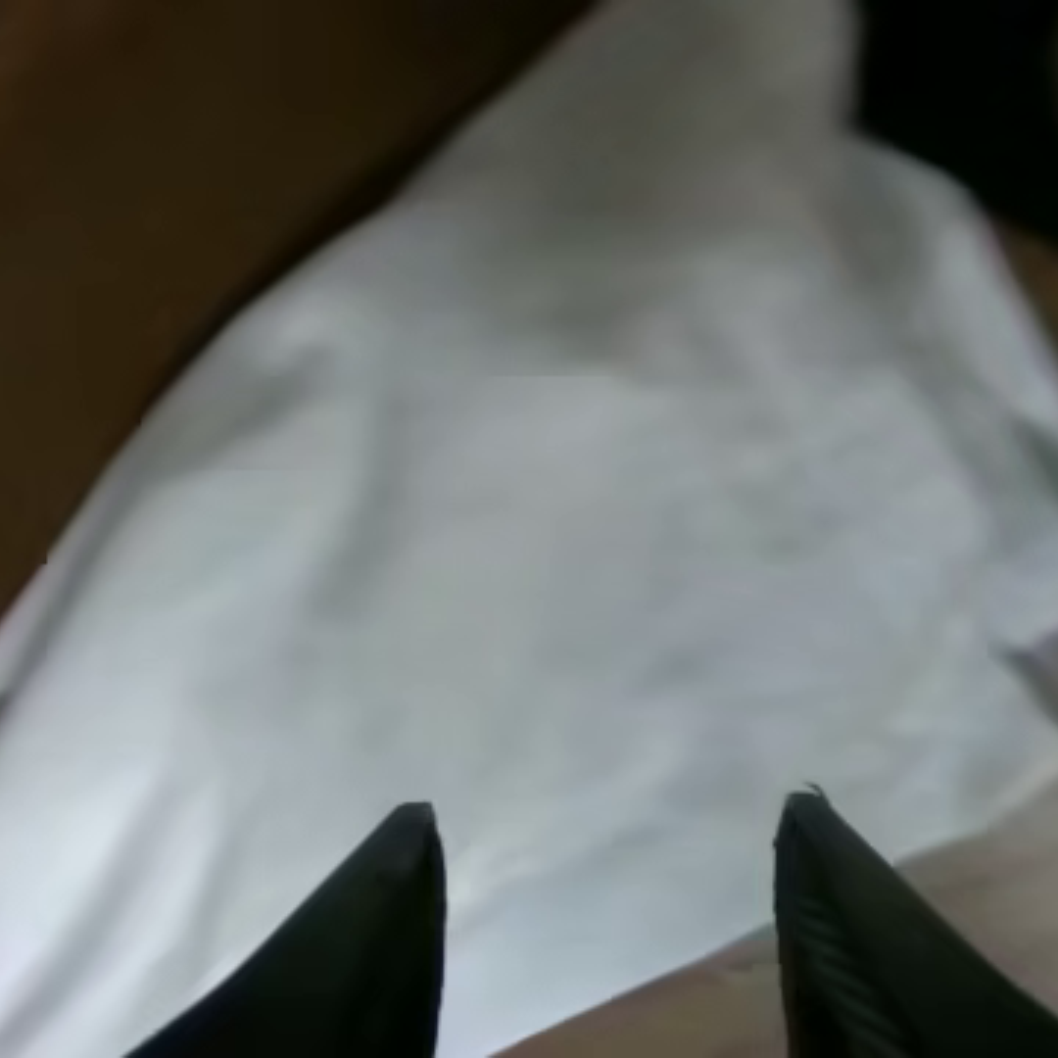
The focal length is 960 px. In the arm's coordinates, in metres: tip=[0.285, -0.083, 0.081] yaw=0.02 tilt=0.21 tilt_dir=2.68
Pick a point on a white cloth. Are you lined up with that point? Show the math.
White cloth: at (574, 545)
Going straight down, the gripper lands at: (696, 553)
Gap right in the image ≈ -0.023 m
Gap up in the image ≈ -0.001 m
Image right, in the arm's axes = (cos(yaw), sin(yaw)) = (cos(0.02), sin(0.02)) = (1.000, 0.020)
Image up, in the arm's axes = (-sin(yaw), cos(yaw)) = (-0.020, 1.000)
Move = gap right · image right + gap up · image up = -0.023 · (1.000, 0.020) + (-0.001) · (-0.020, 1.000) = (-0.023, -0.001) m
New position = tip + move = (0.285, -0.083) + (-0.023, -0.001) = (0.262, -0.084) m
Length of the move = √((-0.023)² + (-0.001)²) = 0.023 m
Lined up (within 0.02 m)? 0.023 ≥ 0.02, so no
